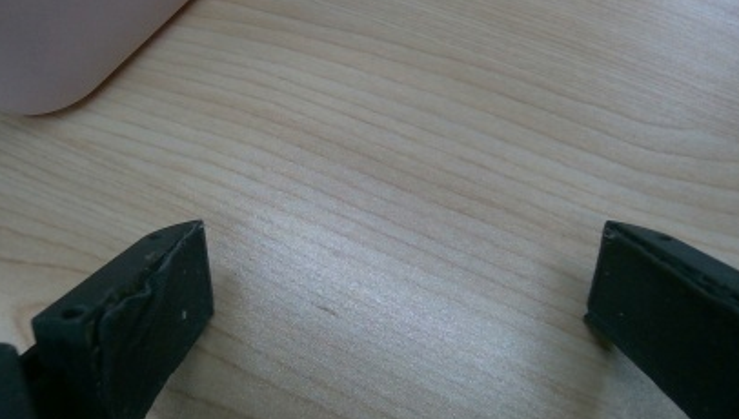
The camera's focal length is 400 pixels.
Is the spot at <142, 347> out past 10 centimetres from the camera? -> no
I need to know if the spot at <574, 90> is closer than 9 centimetres to the camera. -> no
Give me the range from the camera to the spot at <537, 388>. Measure in cm. Number only. -> 9.2
From where this photo was taken, how far away is the spot at <51, 126> (cm)? Number only. -> 12.0
Tell me the distance from the viewpoint to the spot at <688, 13>. Measure in cm. Number only. -> 14.4
Does the spot at <516, 234> lie farther from the camera than the spot at <716, 26>? -> no
